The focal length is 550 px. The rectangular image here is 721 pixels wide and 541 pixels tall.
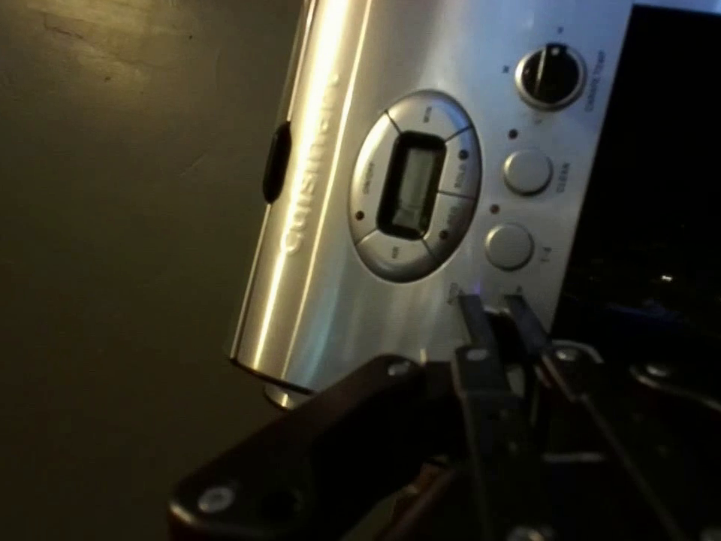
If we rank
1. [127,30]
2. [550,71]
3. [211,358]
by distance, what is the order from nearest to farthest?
[550,71]
[211,358]
[127,30]

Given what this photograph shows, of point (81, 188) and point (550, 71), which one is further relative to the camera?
point (81, 188)

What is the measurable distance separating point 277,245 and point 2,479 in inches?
18.39

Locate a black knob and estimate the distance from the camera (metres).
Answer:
(550, 75), 0.165 metres

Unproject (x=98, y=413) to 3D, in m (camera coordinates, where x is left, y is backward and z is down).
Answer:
(0.228, -0.492, 0.125)

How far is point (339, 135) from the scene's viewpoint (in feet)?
0.615

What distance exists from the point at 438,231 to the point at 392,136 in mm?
35

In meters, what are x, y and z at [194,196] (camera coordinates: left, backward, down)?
(0.145, -0.492, -0.065)

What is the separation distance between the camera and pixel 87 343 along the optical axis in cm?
49.9

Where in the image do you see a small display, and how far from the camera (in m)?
(417, 185), 0.181 m

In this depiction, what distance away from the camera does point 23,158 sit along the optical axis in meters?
0.530

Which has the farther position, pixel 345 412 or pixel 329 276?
pixel 329 276

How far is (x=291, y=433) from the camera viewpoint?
0.325 feet

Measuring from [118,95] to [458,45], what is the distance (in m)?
0.435

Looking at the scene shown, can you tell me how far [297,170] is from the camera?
0.630 ft

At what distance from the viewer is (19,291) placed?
518 mm

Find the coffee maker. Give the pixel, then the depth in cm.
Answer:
[347, 300], 18.5 cm

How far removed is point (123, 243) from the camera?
50.1cm

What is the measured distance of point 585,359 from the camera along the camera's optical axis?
0.409 feet

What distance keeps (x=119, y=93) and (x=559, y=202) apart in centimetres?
47.2
